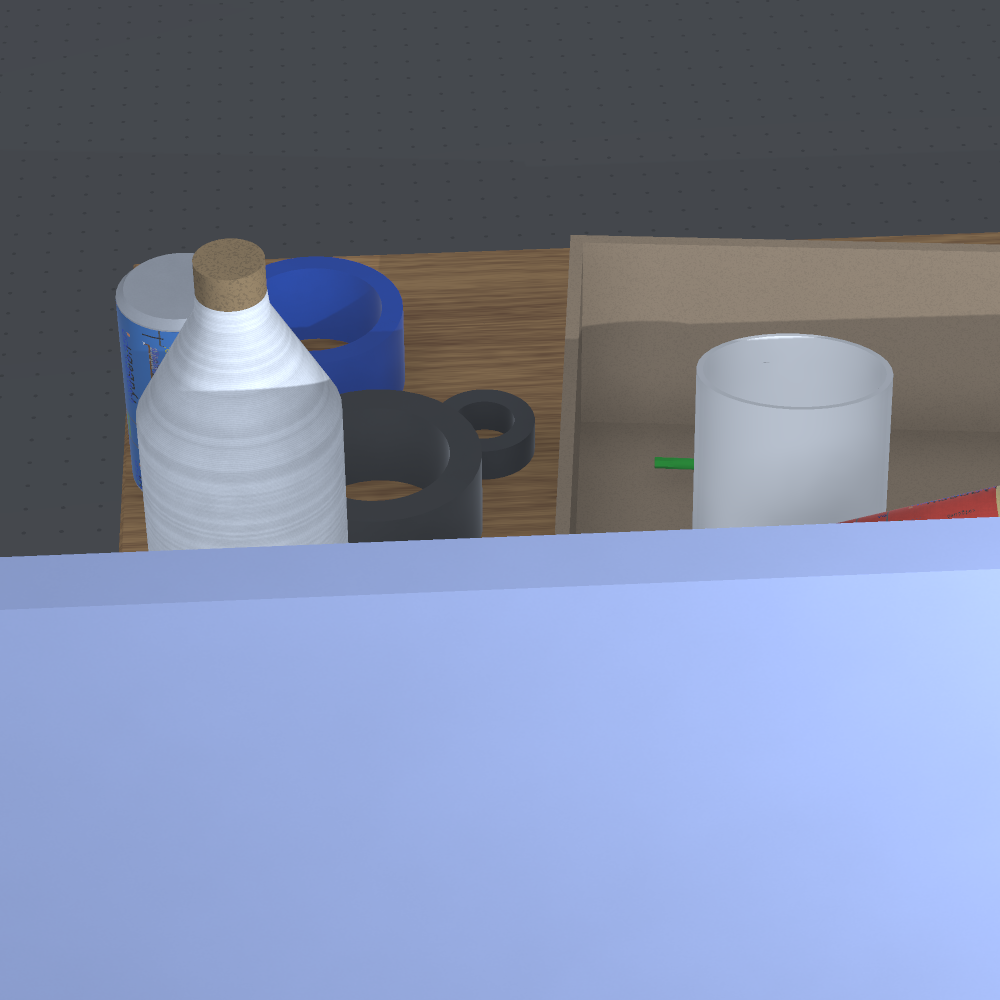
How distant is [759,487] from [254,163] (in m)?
1.857

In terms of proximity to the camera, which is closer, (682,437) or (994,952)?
(994,952)

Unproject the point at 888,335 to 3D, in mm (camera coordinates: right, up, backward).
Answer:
(204, 86, -1718)

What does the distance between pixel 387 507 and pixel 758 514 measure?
0.212 meters

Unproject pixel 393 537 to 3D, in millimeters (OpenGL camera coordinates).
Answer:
(-53, -19, -1636)

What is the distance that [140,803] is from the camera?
84.3cm

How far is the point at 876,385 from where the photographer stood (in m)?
1.551

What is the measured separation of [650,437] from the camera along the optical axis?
1753 mm

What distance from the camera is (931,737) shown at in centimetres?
84.4

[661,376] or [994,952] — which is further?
[661,376]

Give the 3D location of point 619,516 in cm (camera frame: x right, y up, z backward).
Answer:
(6.2, -0.9, -170.1)

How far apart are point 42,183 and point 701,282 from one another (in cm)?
168.3

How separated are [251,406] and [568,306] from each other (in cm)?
32.4

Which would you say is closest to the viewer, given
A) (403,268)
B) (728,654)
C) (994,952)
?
(728,654)

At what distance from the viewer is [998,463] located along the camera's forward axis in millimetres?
1734

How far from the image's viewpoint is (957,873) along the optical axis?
0.876 meters

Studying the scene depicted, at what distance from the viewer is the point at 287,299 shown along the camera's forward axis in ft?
5.927

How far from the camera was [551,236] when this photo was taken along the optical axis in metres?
3.199

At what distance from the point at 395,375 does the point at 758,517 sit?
31.8cm

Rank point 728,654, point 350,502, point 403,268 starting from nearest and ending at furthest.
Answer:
point 728,654 < point 350,502 < point 403,268

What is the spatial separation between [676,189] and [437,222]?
9.60 inches

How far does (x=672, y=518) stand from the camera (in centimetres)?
170.0

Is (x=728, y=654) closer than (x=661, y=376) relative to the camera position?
Yes
